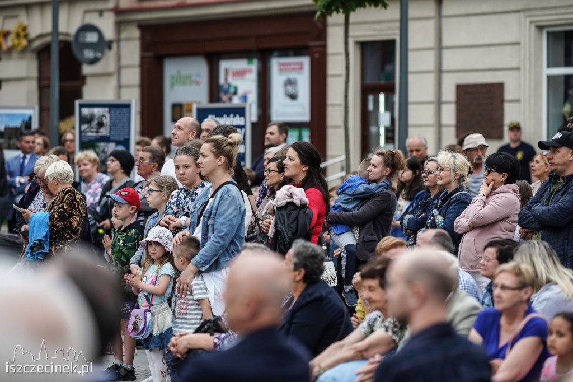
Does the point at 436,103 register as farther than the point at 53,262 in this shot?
Yes

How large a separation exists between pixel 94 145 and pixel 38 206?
320 inches

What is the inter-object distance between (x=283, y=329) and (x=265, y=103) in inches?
997

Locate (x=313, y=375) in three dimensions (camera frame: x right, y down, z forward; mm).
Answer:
(162, 1123, 9719)

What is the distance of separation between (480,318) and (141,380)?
5.90 metres

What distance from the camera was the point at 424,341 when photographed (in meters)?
6.77

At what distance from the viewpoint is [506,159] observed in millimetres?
13961

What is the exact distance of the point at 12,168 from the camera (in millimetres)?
26984

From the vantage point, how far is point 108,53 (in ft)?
128

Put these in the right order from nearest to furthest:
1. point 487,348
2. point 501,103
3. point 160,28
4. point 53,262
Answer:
point 53,262, point 487,348, point 501,103, point 160,28

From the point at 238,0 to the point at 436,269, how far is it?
95.1 ft

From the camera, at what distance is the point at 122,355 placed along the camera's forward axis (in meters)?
15.2

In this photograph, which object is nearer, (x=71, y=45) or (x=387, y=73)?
(x=387, y=73)

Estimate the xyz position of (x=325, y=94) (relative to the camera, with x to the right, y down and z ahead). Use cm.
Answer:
(83, -203, 3353)

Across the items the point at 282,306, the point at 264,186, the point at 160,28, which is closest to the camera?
the point at 282,306

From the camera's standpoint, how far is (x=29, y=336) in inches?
201

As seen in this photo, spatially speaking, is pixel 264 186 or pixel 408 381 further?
pixel 264 186

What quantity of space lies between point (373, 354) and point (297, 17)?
24.7 m

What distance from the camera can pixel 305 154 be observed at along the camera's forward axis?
13914 mm

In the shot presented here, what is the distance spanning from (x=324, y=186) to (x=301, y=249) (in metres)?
3.58

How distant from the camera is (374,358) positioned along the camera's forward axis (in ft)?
31.2

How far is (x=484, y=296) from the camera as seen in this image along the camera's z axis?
11.0m

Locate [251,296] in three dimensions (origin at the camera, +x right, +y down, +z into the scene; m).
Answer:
(-0.14, 0.43, 6.50)
